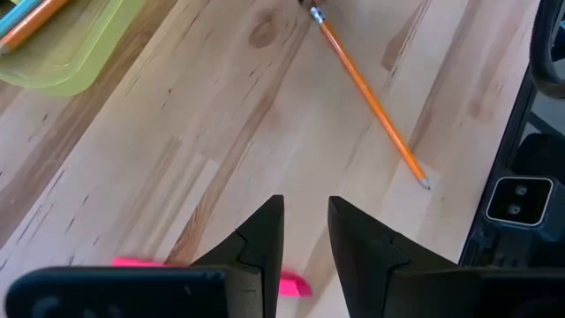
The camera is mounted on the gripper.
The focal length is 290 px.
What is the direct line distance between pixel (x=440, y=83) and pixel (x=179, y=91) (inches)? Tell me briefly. Between pixel (x=440, y=83) and pixel (x=179, y=91), the distance is 9.2 in.
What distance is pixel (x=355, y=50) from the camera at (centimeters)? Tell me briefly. From where the picture was taken, pixel (x=355, y=50) is about 24.8 cm away.
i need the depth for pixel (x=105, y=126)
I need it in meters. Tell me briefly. The camera is separated from pixel (x=105, y=126) by 0.191 m.
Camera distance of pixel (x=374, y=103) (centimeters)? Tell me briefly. Along the camera's viewing axis, pixel (x=374, y=103) is 24.8 cm out.
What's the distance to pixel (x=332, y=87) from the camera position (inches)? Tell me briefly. The camera is separated from pixel (x=332, y=87) by 9.4 in.
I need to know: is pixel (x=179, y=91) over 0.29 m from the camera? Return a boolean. False
